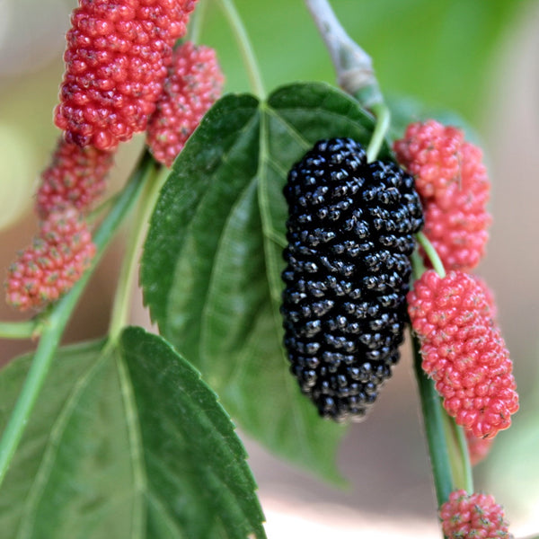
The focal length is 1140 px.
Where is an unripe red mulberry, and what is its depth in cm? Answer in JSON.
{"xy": [463, 351], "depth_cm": 10.8}
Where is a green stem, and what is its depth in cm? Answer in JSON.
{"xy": [134, 253], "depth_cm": 12.4}
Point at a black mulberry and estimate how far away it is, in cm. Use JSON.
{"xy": [346, 273], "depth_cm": 11.0}
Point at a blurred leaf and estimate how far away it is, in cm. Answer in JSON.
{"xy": [243, 259], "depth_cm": 12.7}
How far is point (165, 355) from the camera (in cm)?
11.6
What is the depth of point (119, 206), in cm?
12.0
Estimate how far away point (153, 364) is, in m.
0.119
